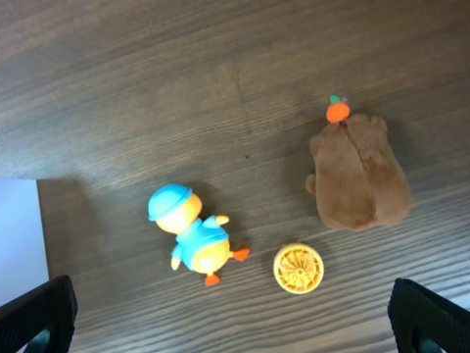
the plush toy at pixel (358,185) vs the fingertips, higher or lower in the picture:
higher
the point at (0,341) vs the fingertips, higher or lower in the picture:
lower
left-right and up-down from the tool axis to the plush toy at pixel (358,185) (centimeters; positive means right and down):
+10, +5
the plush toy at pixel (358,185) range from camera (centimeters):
27
